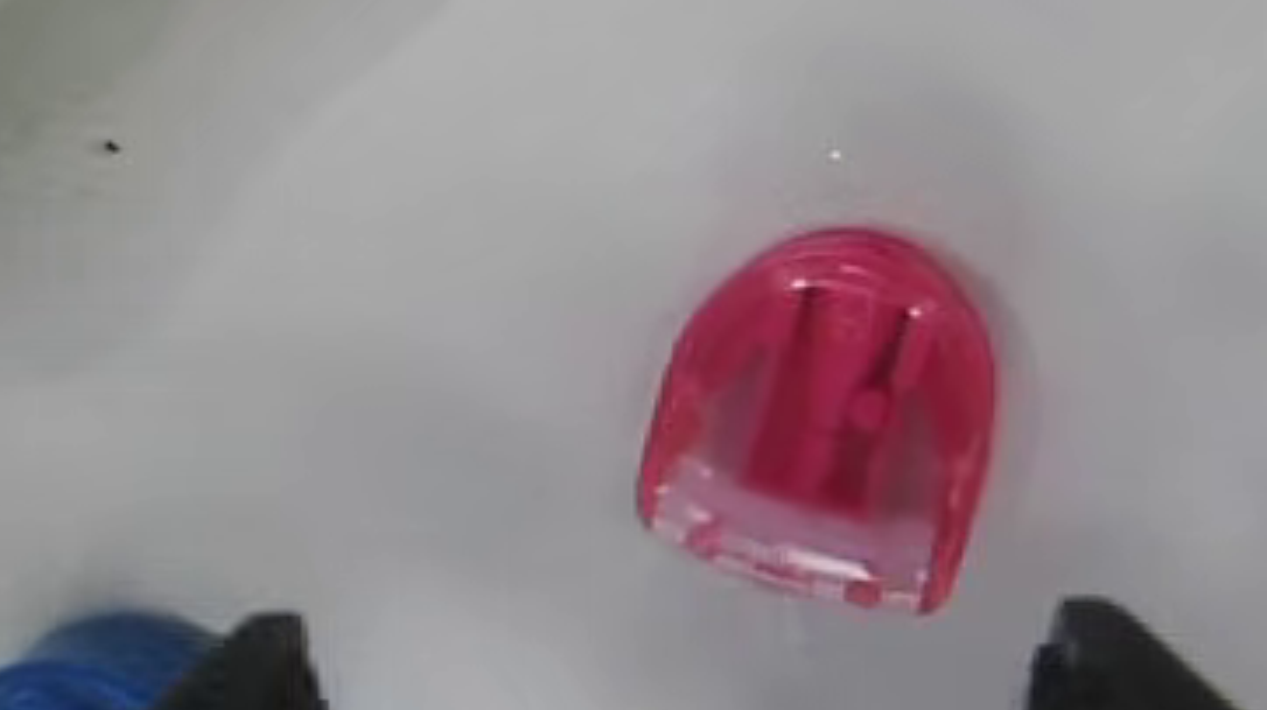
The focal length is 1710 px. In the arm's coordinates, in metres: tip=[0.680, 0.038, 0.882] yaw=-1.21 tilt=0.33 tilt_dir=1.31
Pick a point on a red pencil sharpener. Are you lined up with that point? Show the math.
Red pencil sharpener: pixel (820, 414)
Going straight down, the gripper lands at: (814, 391)
Error right in the picture ≈ 0.001 m
Error up in the picture ≈ -0.004 m
Picture right, in the arm's axes = (cos(yaw), sin(yaw)) = (cos(-1.21), sin(-1.21)) = (0.353, -0.936)
Picture up, in the arm's axes = (-sin(yaw), cos(yaw)) = (0.936, 0.353)
Move = error right * picture right + error up * picture up = 0.001 * (0.353, -0.936) + (-0.004) * (0.936, 0.353) = (-0.003, -0.002) m
Target = tip + move = (0.680, 0.038) + (-0.003, -0.002) = (0.677, 0.036) m
Distance to move = sqrt((-0.003)^2 + (-0.002)^2) = 0.004 m
Lined up (within 0.02 m)? 0.004 < 0.02, so yes
